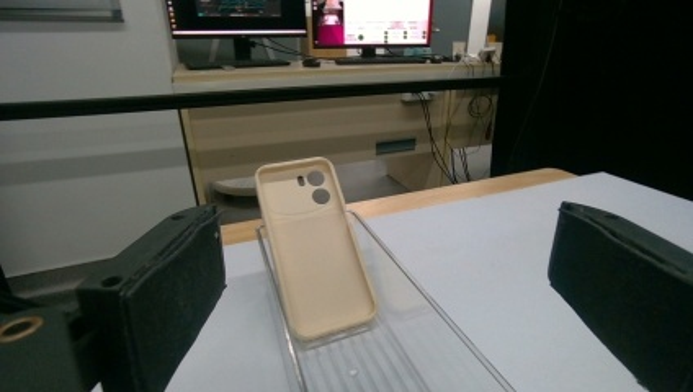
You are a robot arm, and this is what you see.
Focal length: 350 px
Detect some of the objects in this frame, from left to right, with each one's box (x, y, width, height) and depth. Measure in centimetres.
1. computer monitor: [165, 0, 142, 59]; 161.2 cm
2. black keyboard: [185, 59, 106, 11]; 158.4 cm
3. beige phone case: [255, 158, 121, 182]; 32.0 cm
4. clear plastic tray: [258, 212, 255, 180]; 29.6 cm
5. computer monitor: [311, 0, 122, 57]; 177.6 cm
6. black keyboard: [335, 56, 92, 9]; 176.6 cm

